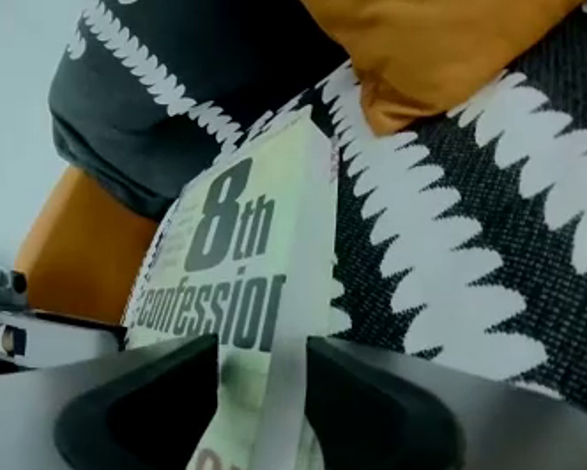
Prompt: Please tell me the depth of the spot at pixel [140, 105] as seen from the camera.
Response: 31.6 cm

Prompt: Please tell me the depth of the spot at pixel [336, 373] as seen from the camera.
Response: 8.0 cm

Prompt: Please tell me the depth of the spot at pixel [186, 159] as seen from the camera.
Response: 39.3 cm

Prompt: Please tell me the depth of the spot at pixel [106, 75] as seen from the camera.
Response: 28.4 cm

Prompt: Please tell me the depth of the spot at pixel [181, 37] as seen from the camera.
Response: 25.1 cm

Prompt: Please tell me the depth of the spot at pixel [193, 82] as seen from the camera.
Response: 29.5 cm

